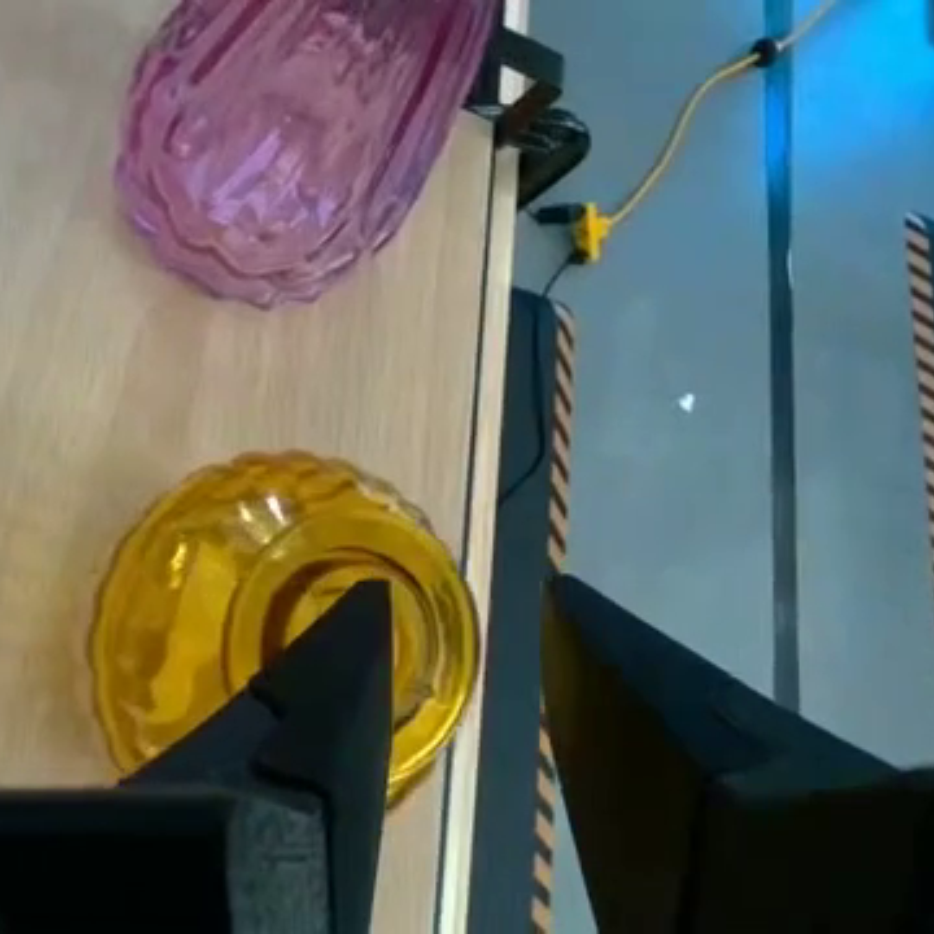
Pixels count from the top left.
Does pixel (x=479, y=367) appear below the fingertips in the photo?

No.

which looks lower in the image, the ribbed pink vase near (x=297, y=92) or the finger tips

In the image, the finger tips appear lower than the ribbed pink vase near (x=297, y=92).

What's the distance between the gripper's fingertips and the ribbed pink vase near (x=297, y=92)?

Looks like 11.0 cm.

